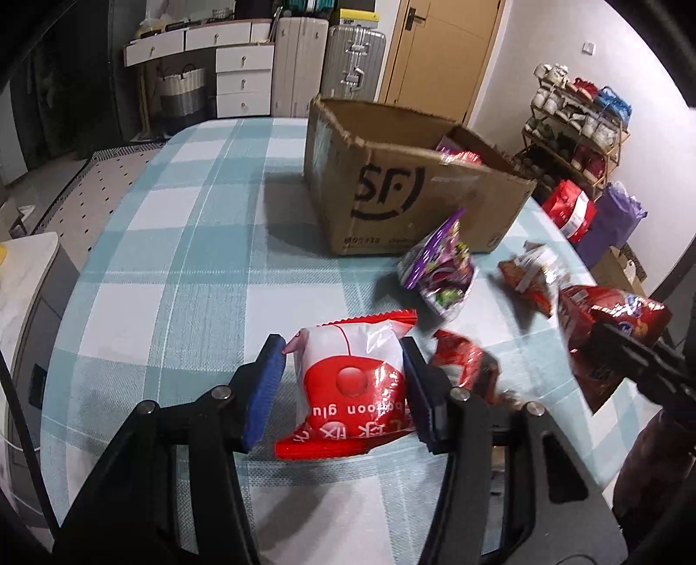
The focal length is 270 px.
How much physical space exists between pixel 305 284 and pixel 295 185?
6.66 inches

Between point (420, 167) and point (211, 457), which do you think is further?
point (420, 167)

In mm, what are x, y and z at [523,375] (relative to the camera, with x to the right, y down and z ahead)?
(186, 104, 212)

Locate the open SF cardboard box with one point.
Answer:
[413, 196]

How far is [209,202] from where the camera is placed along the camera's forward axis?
304mm

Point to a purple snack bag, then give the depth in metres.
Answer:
[440, 270], 0.218 metres

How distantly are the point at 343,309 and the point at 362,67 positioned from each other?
197.5 cm

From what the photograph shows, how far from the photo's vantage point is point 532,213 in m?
0.444

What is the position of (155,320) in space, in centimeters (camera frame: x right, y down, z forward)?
(-16.4, 4.1, 19.4)

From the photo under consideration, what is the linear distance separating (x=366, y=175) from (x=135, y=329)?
9.44 inches

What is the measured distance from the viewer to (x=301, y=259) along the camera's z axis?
26.6cm

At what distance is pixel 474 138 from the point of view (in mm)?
315

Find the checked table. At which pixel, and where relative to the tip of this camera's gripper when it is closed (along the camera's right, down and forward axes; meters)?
(183, 244), offset (-0.171, -0.067, 0.124)

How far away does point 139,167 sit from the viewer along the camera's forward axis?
1.264 m

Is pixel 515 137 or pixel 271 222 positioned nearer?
pixel 271 222

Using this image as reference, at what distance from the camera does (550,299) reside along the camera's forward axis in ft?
0.750

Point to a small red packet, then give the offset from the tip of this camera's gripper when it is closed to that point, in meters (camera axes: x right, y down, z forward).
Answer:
(466,370), offset (0.094, 0.037, 0.045)

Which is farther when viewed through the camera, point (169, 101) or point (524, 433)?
point (169, 101)

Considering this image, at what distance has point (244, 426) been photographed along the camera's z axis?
66mm

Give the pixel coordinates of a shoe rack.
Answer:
(579, 126)

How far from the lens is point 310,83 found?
158.0 cm

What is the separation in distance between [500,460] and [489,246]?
25.5cm
